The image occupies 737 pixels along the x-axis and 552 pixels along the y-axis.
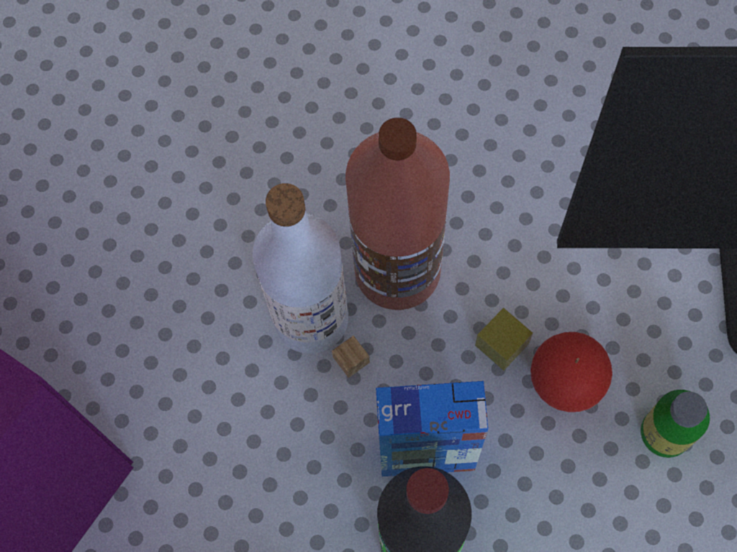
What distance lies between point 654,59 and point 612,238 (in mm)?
330

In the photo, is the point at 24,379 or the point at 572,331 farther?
the point at 572,331

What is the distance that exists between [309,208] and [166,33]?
0.26 meters

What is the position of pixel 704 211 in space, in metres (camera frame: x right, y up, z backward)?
(0.290, 0.056, -1.050)

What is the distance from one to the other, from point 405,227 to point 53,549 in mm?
437

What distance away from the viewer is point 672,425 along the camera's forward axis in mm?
1098

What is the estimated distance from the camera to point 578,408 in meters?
1.15

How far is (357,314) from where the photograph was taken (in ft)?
4.03

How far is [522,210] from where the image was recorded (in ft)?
4.14

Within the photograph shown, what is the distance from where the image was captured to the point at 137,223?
126.7 cm

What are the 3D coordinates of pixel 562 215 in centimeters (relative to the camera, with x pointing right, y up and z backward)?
(20.1, 6.3, -125.9)

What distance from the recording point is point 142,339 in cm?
122.5

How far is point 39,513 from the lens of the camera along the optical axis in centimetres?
102.1

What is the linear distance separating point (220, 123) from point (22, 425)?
506mm

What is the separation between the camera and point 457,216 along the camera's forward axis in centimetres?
126.1

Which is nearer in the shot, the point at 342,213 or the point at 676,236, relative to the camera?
the point at 676,236
